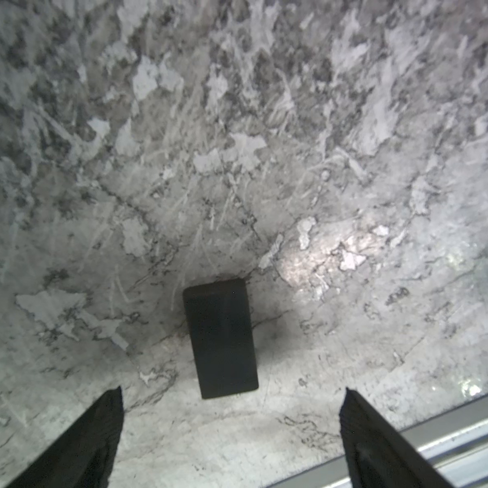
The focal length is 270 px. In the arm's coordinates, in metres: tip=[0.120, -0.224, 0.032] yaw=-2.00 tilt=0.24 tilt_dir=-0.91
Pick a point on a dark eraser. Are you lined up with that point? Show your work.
Dark eraser: pixel (216, 302)
Going straight down, the gripper lands at: (222, 373)
Gap right in the picture ≈ -0.002 m
Gap up in the picture ≈ 0.029 m
Picture right, in the arm's axes = (cos(yaw), sin(yaw)) = (cos(-2.00), sin(-2.00)) = (-0.416, -0.909)
Picture up, in the arm's axes = (-sin(yaw), cos(yaw)) = (0.909, -0.416)
Move = gap right × picture right + gap up × picture up = -0.002 × (-0.416, -0.909) + 0.029 × (0.909, -0.416) = (0.027, -0.010) m
Goal = tip + move = (0.120, -0.224) + (0.027, -0.010) = (0.147, -0.234) m
Length of the move = √(0.027² + (-0.010)²) = 0.029 m
Lined up (within 0.02 m)? 0.029 ≥ 0.02, so no
